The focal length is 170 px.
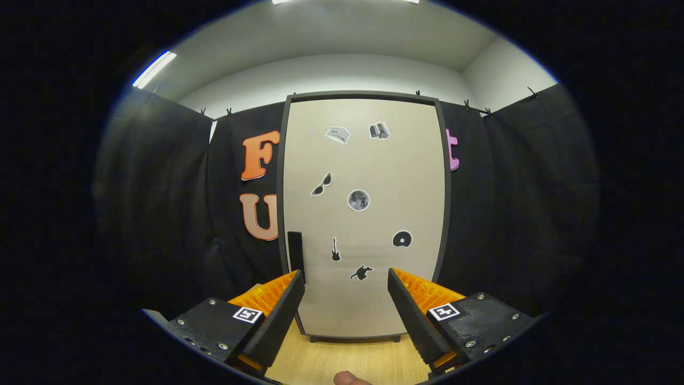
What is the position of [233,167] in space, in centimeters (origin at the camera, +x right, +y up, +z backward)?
(-67.8, 22.3, -87.8)

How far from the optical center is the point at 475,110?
78.7cm

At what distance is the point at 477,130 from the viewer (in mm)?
787

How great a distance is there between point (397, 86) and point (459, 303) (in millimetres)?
1339

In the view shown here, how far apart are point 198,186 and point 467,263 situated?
170.9 cm

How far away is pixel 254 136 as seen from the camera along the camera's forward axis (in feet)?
2.889

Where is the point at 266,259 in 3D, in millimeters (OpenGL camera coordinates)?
(-443, -378, -848)

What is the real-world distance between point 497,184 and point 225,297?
183.8 centimetres

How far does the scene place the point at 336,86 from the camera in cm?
93.7

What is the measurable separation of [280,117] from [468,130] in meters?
1.141

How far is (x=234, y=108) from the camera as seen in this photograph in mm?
939

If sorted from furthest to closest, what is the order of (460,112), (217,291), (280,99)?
(280,99) → (460,112) → (217,291)

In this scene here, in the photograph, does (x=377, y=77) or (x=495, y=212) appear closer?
(x=495, y=212)

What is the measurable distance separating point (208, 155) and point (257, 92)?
64.4 cm

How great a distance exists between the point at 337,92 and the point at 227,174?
92.3 cm

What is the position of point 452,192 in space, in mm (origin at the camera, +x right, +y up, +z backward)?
(556, 44, -805)

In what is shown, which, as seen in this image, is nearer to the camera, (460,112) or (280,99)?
(460,112)

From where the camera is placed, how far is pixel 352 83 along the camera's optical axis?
3.104 ft

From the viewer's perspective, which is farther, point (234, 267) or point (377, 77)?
point (377, 77)

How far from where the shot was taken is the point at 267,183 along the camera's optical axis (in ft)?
2.776

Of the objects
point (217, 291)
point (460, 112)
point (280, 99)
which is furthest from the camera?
point (280, 99)

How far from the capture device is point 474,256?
30.56 inches

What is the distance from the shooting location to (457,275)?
0.786m
